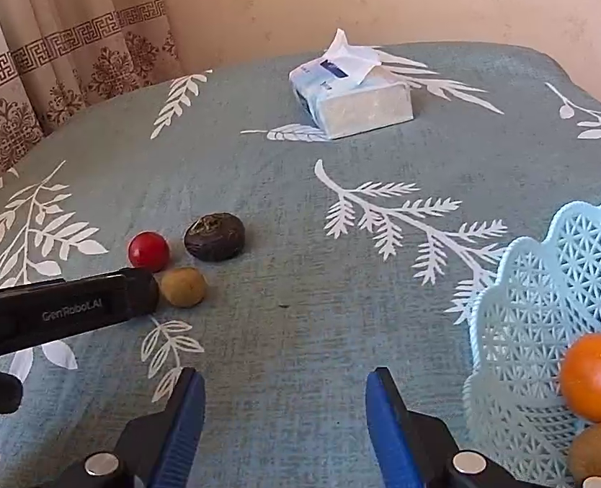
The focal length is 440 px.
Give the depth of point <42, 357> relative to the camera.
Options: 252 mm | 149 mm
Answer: 252 mm
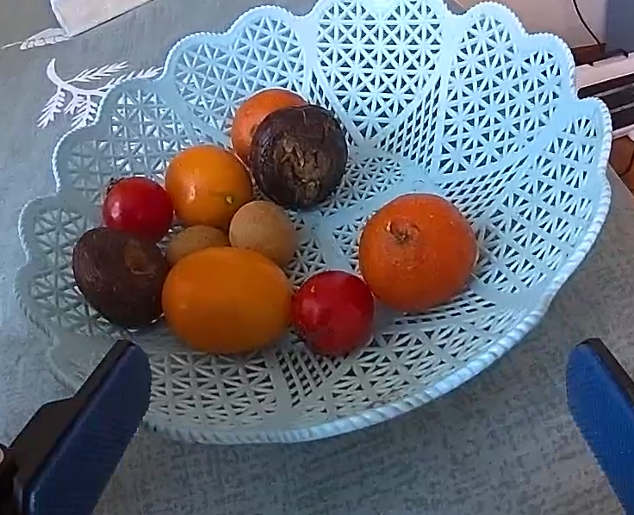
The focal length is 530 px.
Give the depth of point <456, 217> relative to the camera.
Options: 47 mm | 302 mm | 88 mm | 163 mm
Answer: 163 mm
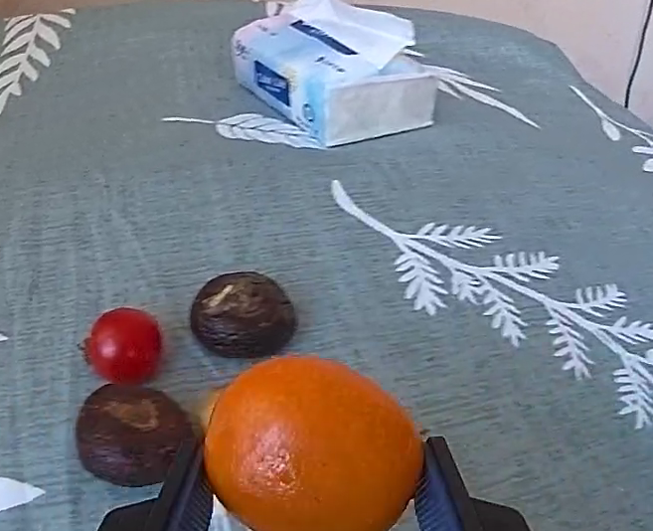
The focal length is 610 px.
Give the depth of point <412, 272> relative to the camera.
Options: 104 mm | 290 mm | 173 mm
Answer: 290 mm
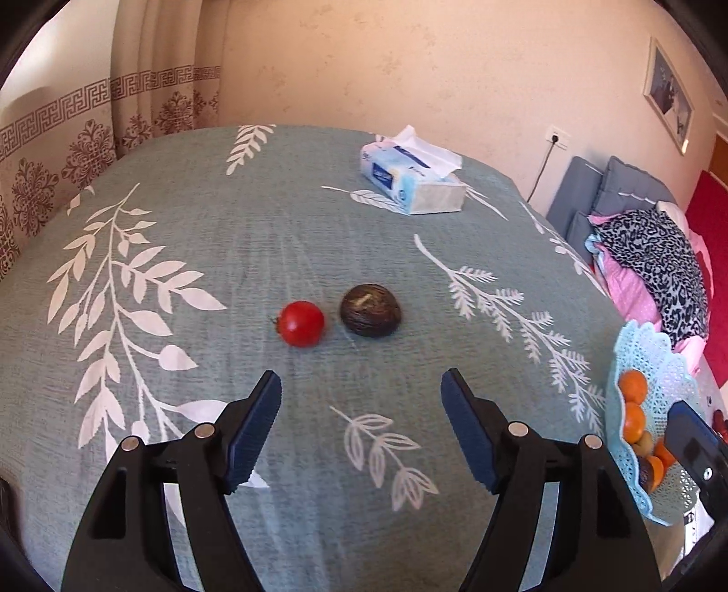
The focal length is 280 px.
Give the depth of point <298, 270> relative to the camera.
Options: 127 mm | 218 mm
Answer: 218 mm
